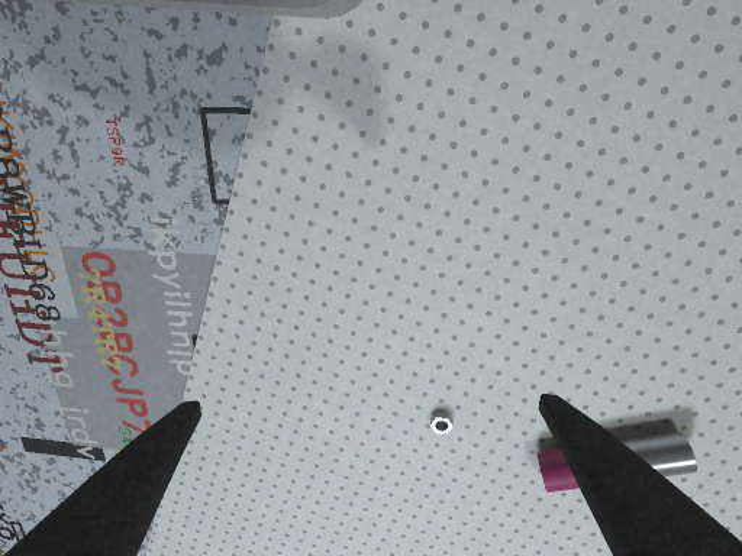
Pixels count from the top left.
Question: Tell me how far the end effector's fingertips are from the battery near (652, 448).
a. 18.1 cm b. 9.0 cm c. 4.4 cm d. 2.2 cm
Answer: a. 18.1 cm

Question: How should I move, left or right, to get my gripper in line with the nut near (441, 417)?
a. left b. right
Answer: b. right

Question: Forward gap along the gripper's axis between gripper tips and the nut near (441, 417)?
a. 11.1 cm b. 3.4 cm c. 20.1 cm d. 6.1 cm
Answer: a. 11.1 cm

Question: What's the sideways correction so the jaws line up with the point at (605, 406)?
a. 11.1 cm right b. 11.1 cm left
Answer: a. 11.1 cm right

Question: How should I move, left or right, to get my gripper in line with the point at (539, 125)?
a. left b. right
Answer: b. right

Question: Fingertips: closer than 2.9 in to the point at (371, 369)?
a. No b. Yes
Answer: a. No

